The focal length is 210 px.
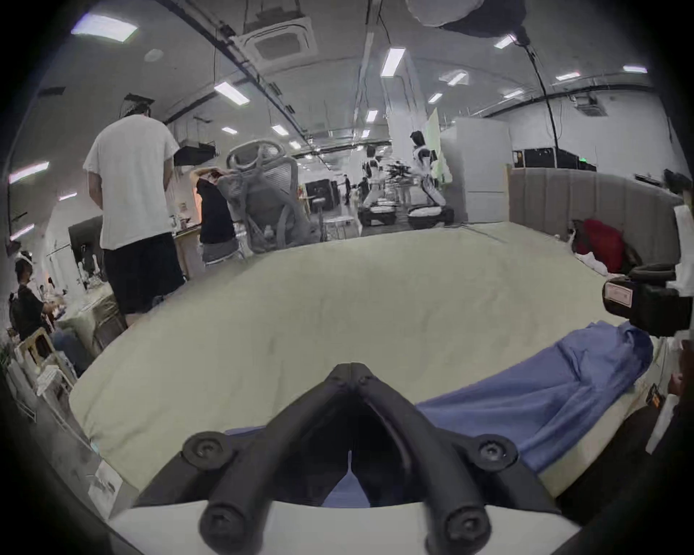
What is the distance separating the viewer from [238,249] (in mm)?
1563

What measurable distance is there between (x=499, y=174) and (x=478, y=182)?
441mm

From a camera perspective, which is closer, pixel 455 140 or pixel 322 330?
pixel 322 330

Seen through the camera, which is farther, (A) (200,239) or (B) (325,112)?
(B) (325,112)

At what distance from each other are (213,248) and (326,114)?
25.488ft

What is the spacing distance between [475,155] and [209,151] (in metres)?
7.328

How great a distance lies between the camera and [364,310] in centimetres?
44.9

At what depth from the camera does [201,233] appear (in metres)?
1.329

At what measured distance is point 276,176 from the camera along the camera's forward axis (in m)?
1.042

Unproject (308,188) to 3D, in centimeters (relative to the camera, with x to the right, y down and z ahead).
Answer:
(-149.3, -345.6, 739.2)

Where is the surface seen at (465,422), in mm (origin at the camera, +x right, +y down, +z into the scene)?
(140, 171, 179)

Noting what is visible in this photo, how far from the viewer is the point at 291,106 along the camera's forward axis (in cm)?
583.5

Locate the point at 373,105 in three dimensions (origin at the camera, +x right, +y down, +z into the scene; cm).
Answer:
(88.3, -579.1, 528.9)

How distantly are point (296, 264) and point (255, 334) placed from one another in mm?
457

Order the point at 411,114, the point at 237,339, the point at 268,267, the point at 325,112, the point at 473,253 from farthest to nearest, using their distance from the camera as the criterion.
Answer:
the point at 325,112, the point at 411,114, the point at 268,267, the point at 473,253, the point at 237,339

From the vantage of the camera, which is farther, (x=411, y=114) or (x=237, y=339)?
(x=411, y=114)

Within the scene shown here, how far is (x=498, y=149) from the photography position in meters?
2.222

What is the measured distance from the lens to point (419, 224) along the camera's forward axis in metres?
2.862

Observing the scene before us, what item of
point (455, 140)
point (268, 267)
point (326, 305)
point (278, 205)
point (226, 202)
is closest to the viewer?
point (326, 305)

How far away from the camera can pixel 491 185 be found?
2507mm

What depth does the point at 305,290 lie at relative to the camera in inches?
23.19

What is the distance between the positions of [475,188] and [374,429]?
3.505 meters

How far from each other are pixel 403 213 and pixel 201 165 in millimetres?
6874
